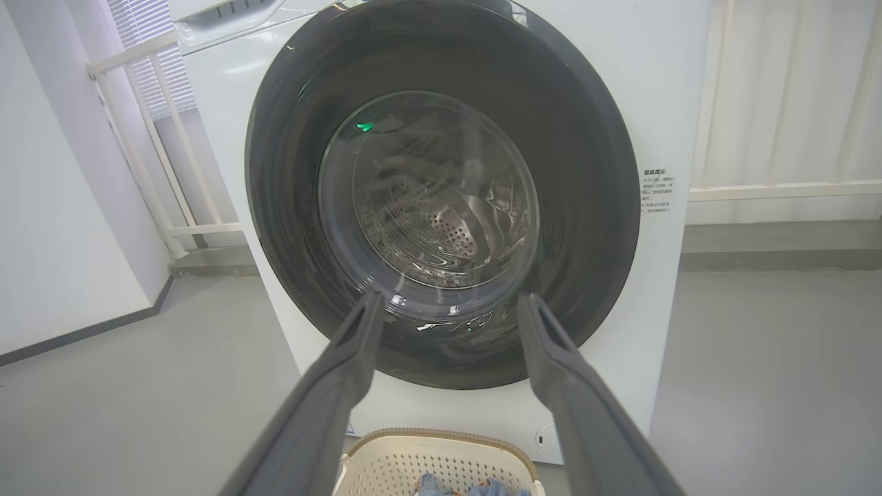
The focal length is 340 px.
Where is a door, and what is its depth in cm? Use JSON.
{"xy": [586, 207], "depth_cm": 33.6}
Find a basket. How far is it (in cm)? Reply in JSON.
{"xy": [386, 461], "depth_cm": 55.1}
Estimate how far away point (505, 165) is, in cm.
38.7
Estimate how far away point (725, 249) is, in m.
1.064
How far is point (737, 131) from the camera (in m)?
1.057
